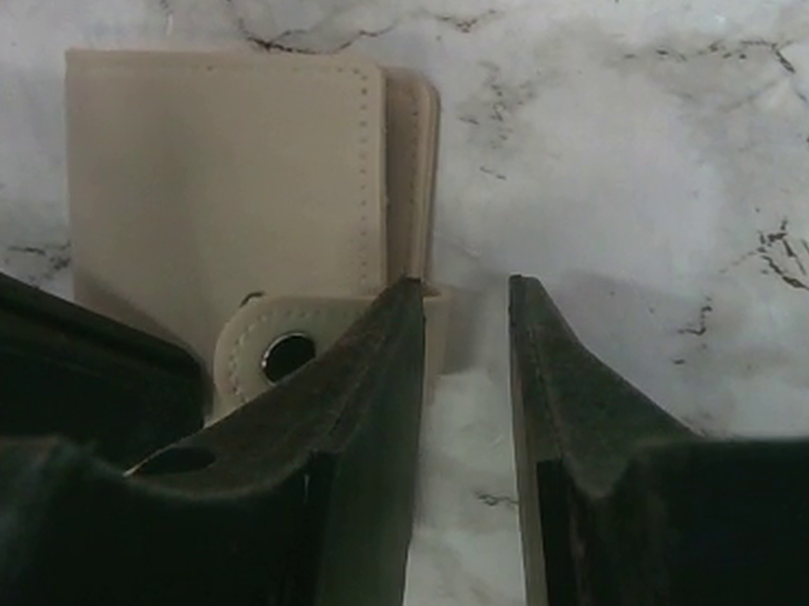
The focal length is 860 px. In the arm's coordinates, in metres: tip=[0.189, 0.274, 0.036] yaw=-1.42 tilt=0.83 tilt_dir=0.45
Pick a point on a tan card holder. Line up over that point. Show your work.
Tan card holder: at (254, 192)
Where the gripper would land: (502, 276)
Offset right in the picture ≈ -0.045 m
Offset up in the picture ≈ 0.017 m
Picture right, in the arm's axes = (cos(yaw), sin(yaw)) = (cos(-1.42), sin(-1.42)) = (0.150, -0.989)
Picture up, in the arm's axes = (-sin(yaw), cos(yaw)) = (0.989, 0.150)
Move = offset right · picture right + offset up · picture up = -0.045 · (0.150, -0.989) + 0.017 · (0.989, 0.150) = (0.010, 0.047) m
New position = tip + move = (0.189, 0.274) + (0.010, 0.047) = (0.199, 0.321) m
Length of the move = √(0.010² + 0.047²) = 0.048 m
Lined up already (within 0.02 m)? 0.048 ≥ 0.02, so no
